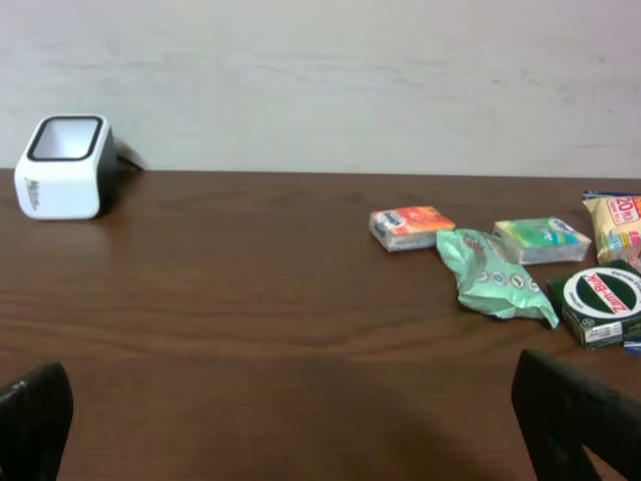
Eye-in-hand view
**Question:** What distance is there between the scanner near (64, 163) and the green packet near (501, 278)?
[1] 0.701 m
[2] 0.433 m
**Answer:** 2

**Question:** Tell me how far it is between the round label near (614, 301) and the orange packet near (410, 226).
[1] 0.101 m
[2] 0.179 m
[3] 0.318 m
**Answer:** 2

